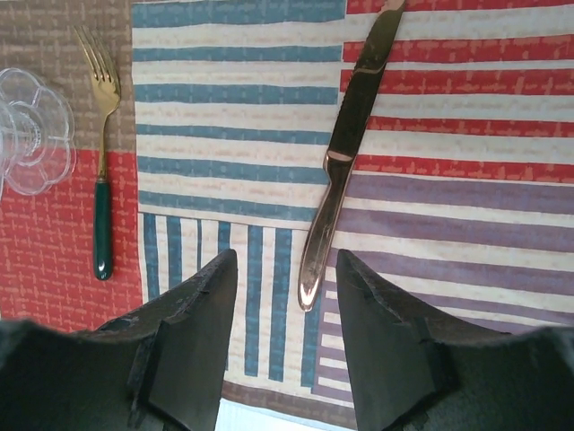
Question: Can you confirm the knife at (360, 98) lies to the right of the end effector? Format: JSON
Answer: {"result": true}

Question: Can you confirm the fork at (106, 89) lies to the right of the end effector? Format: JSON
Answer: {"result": false}

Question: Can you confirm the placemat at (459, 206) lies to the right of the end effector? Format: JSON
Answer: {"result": true}

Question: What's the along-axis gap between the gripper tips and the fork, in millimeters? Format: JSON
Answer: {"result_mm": 157}

